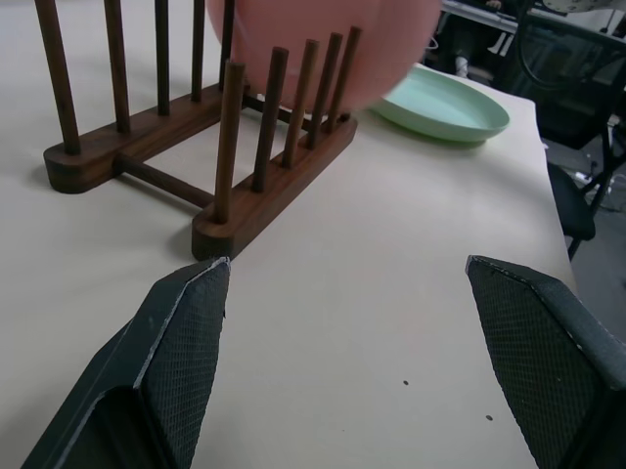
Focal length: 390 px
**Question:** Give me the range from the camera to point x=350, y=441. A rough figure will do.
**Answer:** 0.14 meters

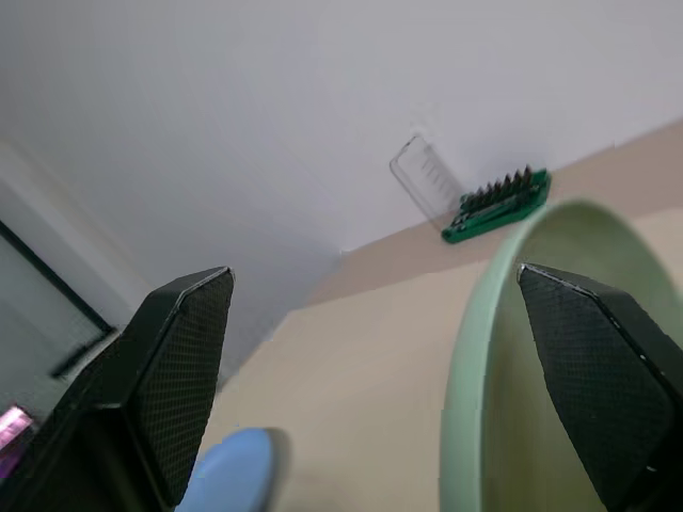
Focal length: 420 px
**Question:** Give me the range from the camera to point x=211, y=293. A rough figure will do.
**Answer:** 0.09 meters

